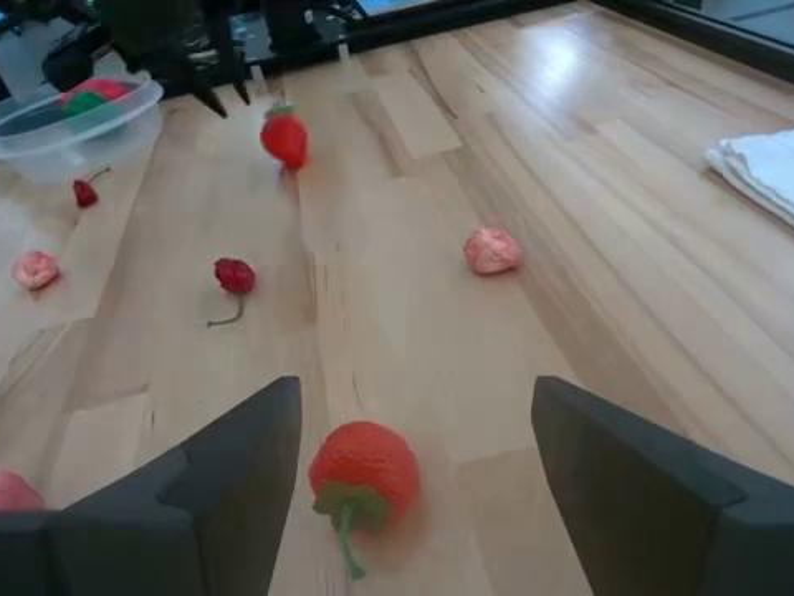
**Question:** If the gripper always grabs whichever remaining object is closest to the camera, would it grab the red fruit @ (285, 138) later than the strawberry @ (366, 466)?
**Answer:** yes

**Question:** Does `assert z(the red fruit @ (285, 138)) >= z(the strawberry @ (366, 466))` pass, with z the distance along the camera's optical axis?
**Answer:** yes

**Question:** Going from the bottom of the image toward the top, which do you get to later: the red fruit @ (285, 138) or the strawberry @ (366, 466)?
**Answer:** the red fruit

